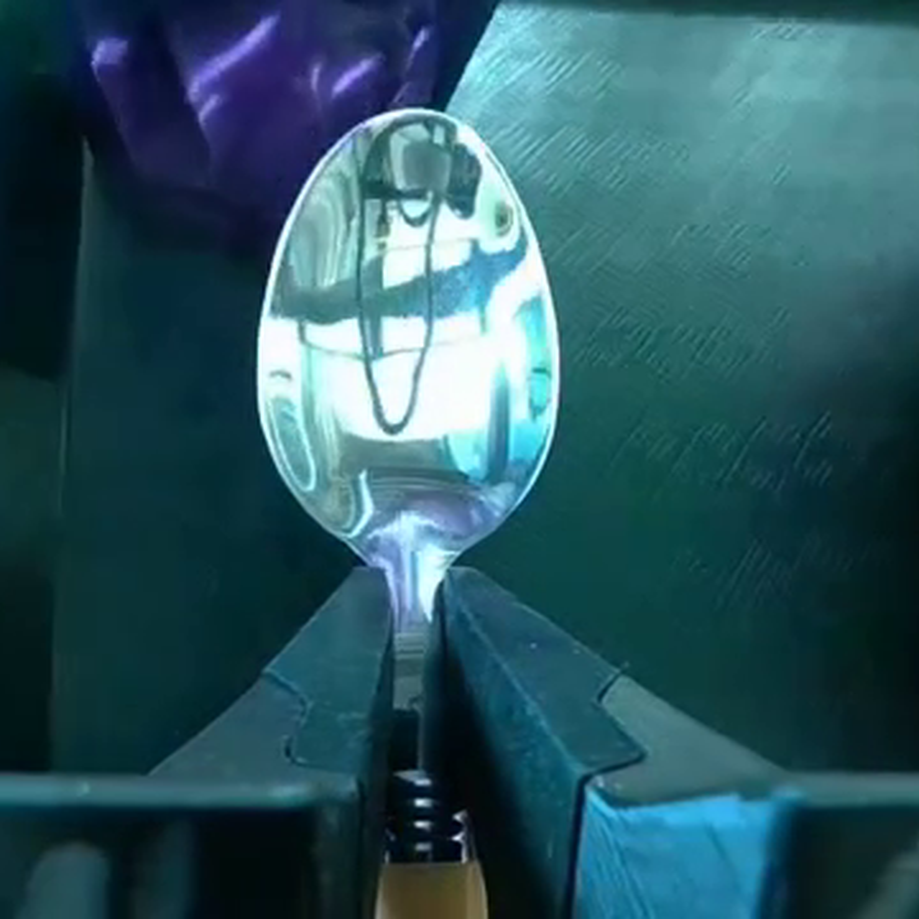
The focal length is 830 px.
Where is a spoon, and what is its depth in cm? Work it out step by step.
Location: (407, 333)
Opposite edges: (408, 111), (408, 649)
Span in pixels = 649 - 111 = 538 px
Real span: about 6.7 cm
Depth = focal length * real span / span in pixels = 830 * 6.7 / 538 = 10.3 cm
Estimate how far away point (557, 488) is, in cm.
13.8
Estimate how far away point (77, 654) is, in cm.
11.5
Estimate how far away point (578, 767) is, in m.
0.06
